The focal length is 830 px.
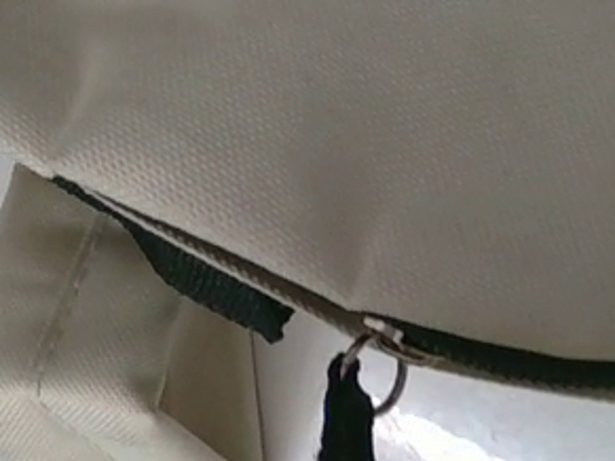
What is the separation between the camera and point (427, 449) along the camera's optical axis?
0.564 ft

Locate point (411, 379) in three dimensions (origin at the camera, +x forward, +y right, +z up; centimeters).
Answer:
(17.1, 2.2, -3.1)

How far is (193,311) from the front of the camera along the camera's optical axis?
6.41 inches

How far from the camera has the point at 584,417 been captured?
0.155 metres

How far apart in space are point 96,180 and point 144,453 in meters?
0.072

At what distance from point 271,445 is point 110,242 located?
0.202 feet

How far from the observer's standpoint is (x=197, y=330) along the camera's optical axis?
0.539 ft

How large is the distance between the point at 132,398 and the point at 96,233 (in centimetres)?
3.8

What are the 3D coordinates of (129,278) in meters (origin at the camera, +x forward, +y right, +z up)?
(0.162, -0.035, -0.009)

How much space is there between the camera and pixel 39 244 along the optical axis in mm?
169

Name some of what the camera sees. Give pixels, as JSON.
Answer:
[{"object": "small ring", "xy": [398, 383]}]

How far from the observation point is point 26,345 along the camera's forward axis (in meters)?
0.156

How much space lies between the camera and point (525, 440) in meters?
0.161

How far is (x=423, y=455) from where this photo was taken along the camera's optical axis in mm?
173
